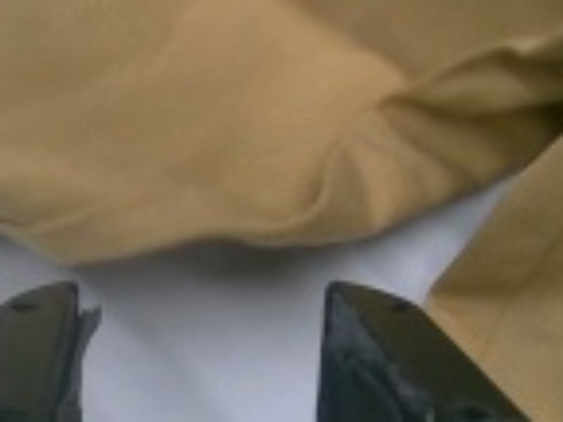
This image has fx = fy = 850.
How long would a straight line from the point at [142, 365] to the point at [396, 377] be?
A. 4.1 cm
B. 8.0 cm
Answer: B
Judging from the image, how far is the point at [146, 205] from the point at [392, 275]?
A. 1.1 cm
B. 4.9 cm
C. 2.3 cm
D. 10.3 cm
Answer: B
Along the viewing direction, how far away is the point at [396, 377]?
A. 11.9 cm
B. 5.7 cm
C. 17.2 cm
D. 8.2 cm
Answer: D
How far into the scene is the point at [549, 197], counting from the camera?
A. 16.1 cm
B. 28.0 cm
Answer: A
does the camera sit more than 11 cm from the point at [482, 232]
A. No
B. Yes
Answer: B
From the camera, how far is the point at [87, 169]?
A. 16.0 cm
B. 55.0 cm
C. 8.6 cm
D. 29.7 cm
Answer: A
